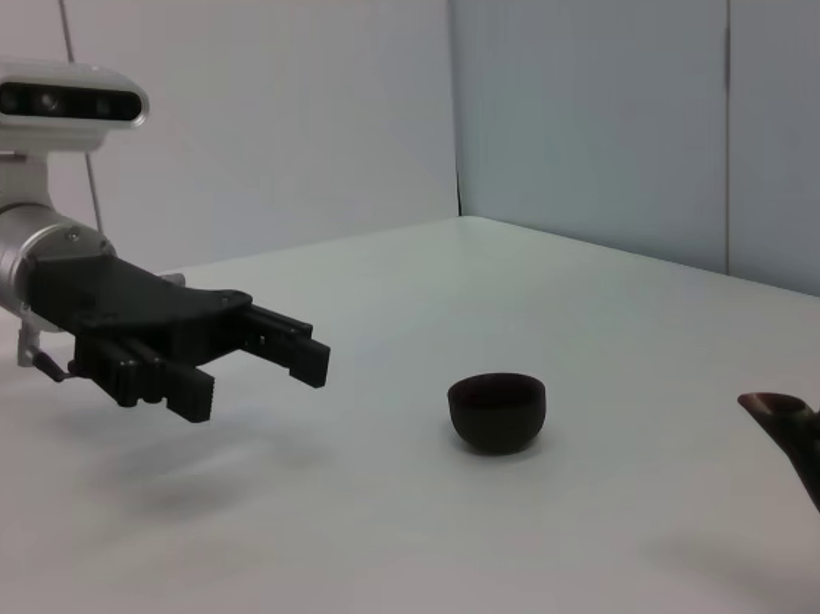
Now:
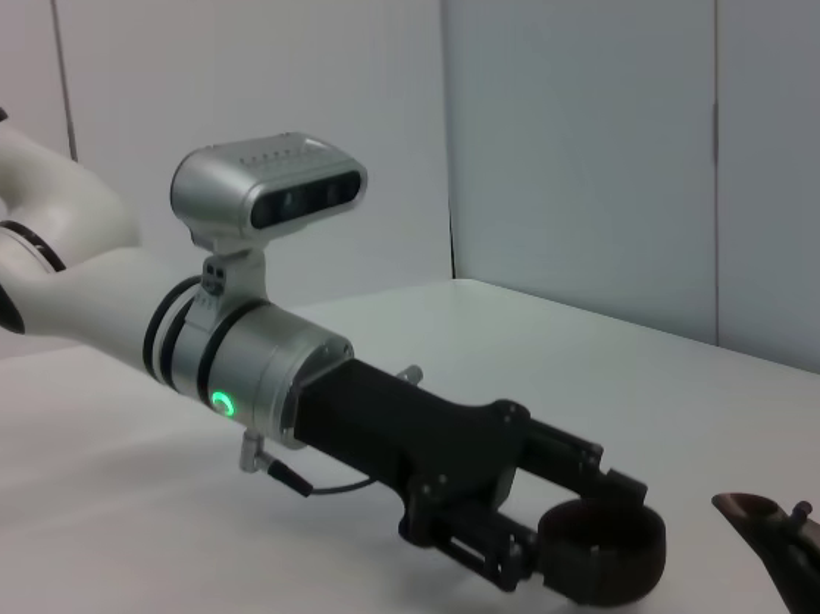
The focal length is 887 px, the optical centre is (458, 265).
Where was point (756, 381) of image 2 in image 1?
[765, 306]
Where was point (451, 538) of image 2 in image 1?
moved
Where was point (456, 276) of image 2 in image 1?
[461, 214]
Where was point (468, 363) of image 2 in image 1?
[476, 297]
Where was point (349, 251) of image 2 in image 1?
[351, 192]
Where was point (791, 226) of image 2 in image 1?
[800, 151]
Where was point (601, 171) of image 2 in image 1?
[606, 102]
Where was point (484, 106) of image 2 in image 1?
[485, 40]
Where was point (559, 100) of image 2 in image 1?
[562, 31]
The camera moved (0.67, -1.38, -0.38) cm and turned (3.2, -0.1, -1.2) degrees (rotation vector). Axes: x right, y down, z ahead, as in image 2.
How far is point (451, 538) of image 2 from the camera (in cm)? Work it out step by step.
Same point in image 1: it moved, so can't triangulate
Estimated depth ≈ 34.8 cm
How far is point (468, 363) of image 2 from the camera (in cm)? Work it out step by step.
Same point in image 1: (476, 297)
Lens distortion: small
Without the rotation = (476, 297) rotated by (-3.2, 0.1, 1.2) degrees = (476, 347)
Shift in y = 347 - 363 = -16 px
Pixels from centre = 347 - 265 = 82 px
Depth = (focal length * move down - pixels from centre * move ahead) / shift = (887 * (-1.38) - 82 * (-0.38)) / (-16) = (-1224.06 - (-31.16)) / (-16) = -1192.9 / (-16) = 74.6 cm
